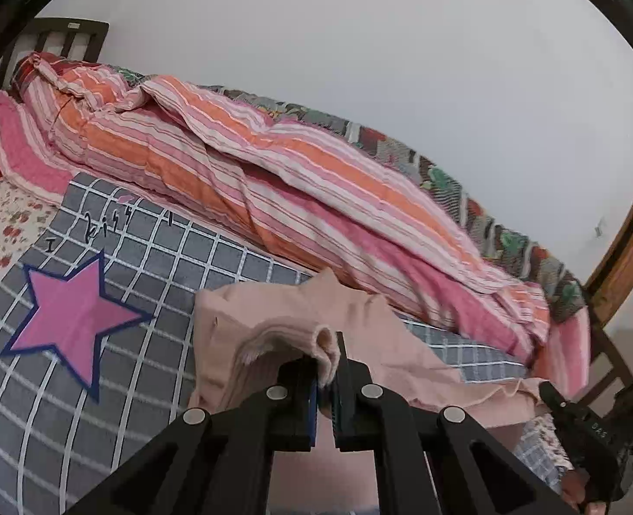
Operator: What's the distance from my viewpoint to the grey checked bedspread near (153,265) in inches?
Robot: Looking through the camera, the grey checked bedspread near (153,265) is about 11.4 inches away.
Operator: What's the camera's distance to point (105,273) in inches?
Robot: The photo places point (105,273) at a depth of 9.5 inches.
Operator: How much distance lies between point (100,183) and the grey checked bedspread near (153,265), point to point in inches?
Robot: The 3D distance between point (100,183) and the grey checked bedspread near (153,265) comes to 6.1 inches.
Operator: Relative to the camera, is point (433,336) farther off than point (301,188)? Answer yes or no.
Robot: Yes
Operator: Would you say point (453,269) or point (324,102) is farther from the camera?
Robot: Between point (453,269) and point (324,102), the more distant from the lens is point (324,102).
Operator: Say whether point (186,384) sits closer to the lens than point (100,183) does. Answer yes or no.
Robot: Yes
